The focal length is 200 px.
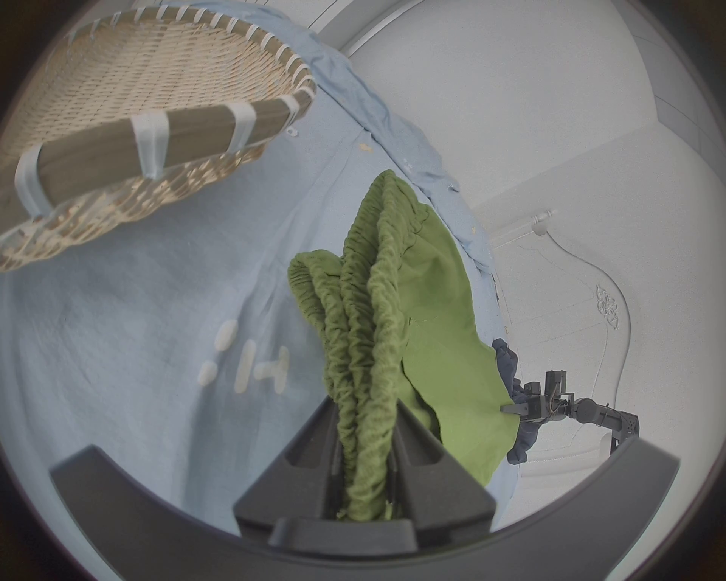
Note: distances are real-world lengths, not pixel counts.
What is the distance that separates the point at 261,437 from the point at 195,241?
10.9 cm

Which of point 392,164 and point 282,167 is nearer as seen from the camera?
point 282,167

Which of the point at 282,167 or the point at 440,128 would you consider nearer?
the point at 282,167

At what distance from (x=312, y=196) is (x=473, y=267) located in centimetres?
69.3

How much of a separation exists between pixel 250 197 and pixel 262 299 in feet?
0.248

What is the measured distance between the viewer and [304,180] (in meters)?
0.169

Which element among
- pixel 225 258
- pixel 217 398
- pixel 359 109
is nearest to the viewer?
pixel 217 398

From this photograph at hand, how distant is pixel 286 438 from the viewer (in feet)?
0.285

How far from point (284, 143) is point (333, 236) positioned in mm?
117

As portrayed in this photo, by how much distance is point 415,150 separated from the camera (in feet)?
1.481

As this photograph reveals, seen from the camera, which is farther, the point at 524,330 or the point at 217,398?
the point at 524,330

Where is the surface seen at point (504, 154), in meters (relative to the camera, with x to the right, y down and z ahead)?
(1.102, -1.057, 1.122)

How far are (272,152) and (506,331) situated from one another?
3.766 feet

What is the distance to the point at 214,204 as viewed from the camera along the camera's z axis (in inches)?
3.85

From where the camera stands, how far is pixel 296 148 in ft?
0.580

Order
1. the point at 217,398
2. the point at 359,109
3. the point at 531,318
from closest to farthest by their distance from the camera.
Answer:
the point at 217,398 → the point at 359,109 → the point at 531,318

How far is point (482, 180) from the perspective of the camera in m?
1.333

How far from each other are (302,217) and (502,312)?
115.9cm

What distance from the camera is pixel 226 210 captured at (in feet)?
0.340

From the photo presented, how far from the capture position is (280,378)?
98 mm

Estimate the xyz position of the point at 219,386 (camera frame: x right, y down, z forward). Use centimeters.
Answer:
(-6.7, 4.5, 7.4)

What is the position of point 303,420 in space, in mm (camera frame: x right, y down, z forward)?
(-34, 75, 99)

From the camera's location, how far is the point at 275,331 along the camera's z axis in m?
0.106
